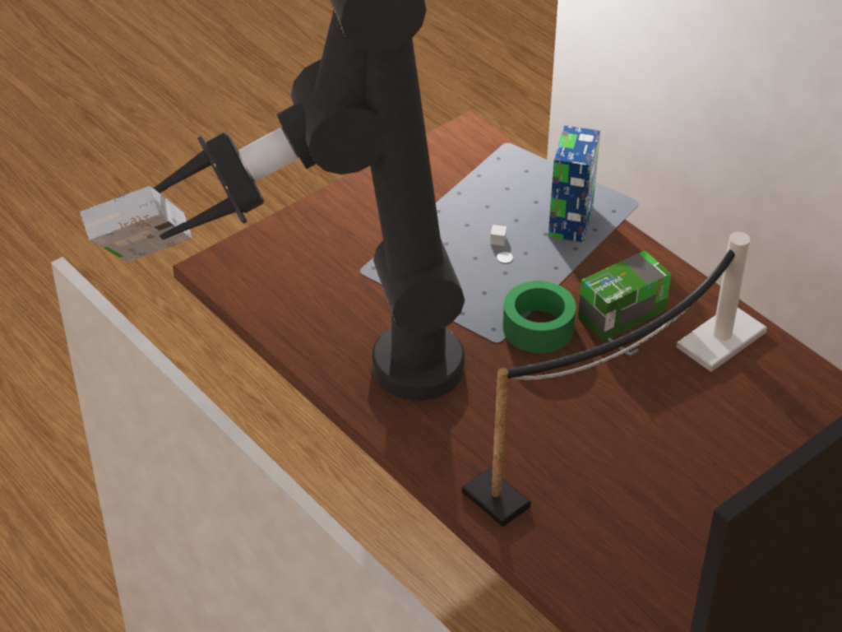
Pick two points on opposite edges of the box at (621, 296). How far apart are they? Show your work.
Physical size ≈ 15.4 cm
Edge pixels: (578, 317), (670, 273)
Apparent size = √((670 - 578)² + (317 - 273)²) = 102 px
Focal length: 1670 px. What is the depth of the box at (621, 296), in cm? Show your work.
Distance = focal length · physical size / apparent size = 1670 · 15.4 / 102 = 252.1 cm
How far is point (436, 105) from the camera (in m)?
4.336
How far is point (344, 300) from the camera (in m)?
2.582
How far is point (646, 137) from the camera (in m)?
2.931
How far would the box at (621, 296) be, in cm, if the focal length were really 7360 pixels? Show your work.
Distance = focal length · physical size / apparent size = 7360 · 15.4 / 102 = 1111.2 cm
